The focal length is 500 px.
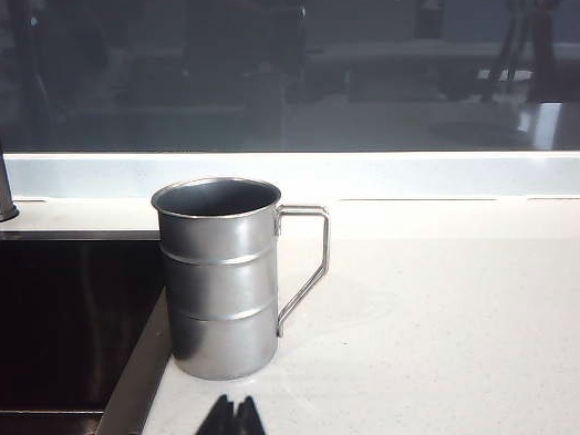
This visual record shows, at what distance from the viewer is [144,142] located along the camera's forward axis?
61.0cm

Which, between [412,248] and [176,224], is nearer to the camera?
[176,224]

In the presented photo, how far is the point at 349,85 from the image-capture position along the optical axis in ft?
1.95

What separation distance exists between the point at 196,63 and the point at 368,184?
0.806 feet

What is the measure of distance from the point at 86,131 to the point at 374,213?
1.162ft

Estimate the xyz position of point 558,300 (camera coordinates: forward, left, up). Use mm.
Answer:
(391, -206, -64)

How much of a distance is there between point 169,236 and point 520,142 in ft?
1.65

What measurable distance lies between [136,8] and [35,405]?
0.45m

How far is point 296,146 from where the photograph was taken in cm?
61.9

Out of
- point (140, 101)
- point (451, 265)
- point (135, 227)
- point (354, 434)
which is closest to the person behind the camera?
point (354, 434)

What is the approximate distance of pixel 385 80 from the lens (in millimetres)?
594

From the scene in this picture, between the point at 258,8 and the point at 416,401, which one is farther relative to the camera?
the point at 258,8

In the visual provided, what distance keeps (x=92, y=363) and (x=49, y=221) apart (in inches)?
6.29

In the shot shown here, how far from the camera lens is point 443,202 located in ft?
2.00

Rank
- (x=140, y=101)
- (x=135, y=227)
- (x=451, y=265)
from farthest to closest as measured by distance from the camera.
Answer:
1. (x=140, y=101)
2. (x=135, y=227)
3. (x=451, y=265)

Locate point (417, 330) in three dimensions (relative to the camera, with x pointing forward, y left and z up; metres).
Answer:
(0.351, -0.089, -0.079)

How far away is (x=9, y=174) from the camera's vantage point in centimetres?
60.3

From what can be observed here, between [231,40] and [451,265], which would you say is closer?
[451,265]

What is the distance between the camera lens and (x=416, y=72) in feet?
1.94

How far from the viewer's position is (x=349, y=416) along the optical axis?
27.3 cm

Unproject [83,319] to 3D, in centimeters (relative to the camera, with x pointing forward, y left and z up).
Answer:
(50.9, 20.9, -10.3)

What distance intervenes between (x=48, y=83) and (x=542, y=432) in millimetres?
582

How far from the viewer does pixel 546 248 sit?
48.2 cm
